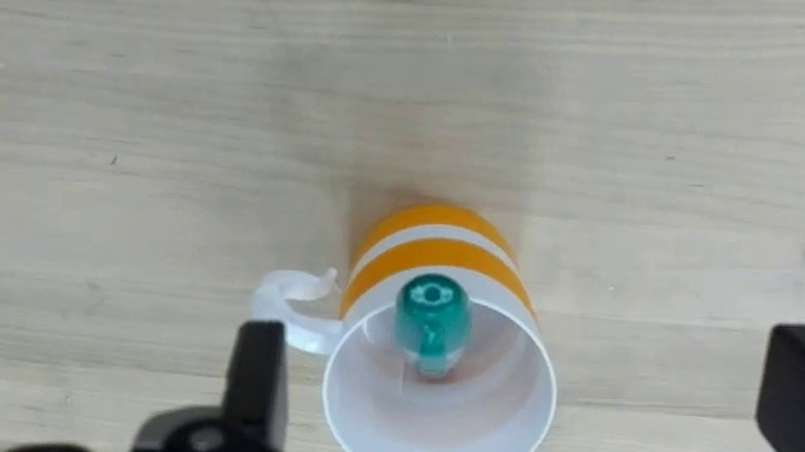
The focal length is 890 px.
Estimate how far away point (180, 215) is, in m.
0.346
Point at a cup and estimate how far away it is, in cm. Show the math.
Pixel: (438, 433)
Endpoints: (324, 403), (532, 306)
Span in the image = √((532 − 324)² + (403 − 306)²) = 230 px
Actual span ≈ 7.4 cm
Distance from the camera = focal length × actual span / span in the image = 890 × 7.4 / 230 = 28.6 cm
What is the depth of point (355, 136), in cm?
32.8
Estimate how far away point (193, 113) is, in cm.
32.8
